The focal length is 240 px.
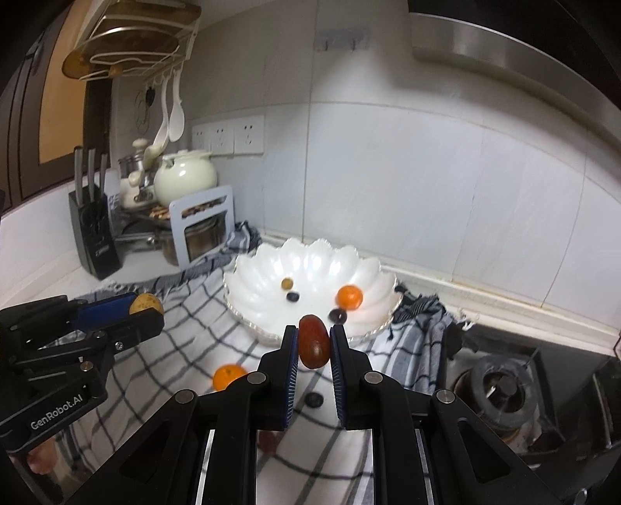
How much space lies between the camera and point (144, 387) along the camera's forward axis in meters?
0.229

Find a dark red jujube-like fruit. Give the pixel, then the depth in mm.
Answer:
(313,342), 115 mm

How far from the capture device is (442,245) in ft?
1.391

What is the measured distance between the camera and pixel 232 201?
567 mm

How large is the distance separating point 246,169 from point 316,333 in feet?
1.713

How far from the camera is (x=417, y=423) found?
6.1cm

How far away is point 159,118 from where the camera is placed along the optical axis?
497 millimetres

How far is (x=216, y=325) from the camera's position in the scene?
0.354m

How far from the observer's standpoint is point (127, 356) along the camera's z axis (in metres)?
0.267

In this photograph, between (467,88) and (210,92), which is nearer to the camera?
(467,88)

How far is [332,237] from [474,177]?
32.5 centimetres

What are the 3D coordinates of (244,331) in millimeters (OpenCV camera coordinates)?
(-106, 124, 357)

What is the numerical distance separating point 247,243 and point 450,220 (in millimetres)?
447

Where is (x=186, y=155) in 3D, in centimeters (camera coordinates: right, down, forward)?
(-27.2, -21.8, 45.0)

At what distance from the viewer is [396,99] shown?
0.355 m

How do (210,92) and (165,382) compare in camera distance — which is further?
(210,92)

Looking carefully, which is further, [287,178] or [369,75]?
[287,178]

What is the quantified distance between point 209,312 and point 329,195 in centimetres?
33.0
